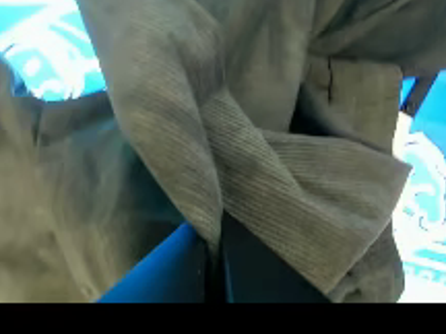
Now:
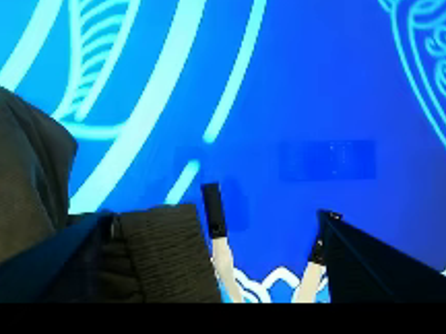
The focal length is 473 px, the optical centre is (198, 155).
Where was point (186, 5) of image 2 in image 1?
out of view
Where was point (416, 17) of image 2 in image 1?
out of view
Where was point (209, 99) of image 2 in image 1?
out of view
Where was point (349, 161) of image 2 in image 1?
out of view
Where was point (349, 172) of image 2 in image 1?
out of view
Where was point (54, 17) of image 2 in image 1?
out of view
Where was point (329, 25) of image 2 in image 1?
out of view
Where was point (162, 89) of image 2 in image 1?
out of view
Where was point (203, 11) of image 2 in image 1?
out of view
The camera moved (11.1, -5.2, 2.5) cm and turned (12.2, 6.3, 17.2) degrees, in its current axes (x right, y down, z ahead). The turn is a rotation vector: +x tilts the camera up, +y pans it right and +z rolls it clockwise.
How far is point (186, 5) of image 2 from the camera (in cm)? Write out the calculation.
Match in image 1: out of view, so can't triangulate
Estimated depth ~ 36.9 cm
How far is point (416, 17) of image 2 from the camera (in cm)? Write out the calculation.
Match in image 1: out of view, so can't triangulate
Estimated depth ~ 38.2 cm
